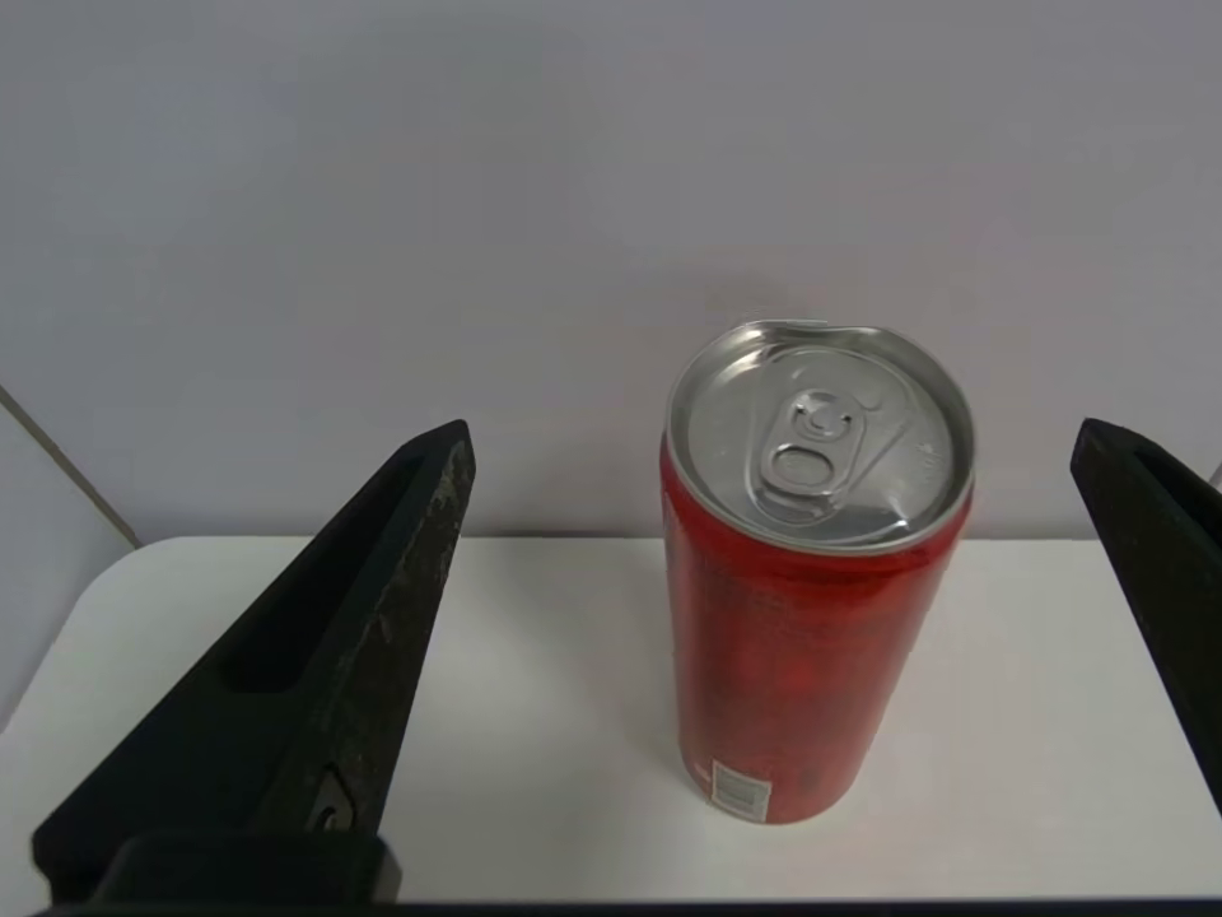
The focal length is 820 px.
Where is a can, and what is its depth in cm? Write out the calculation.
Pixel: (821, 431)
Edge pixels: (667, 571), (942, 571)
Size in pixels = 942 - 667 = 275 px
Real size ≈ 5.1 cm
Depth = focal length * real size / size in pixels = 820 * 5.1 / 275 = 15.2 cm
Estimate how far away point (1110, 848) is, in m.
0.238
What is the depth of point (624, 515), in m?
0.307
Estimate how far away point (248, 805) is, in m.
0.063
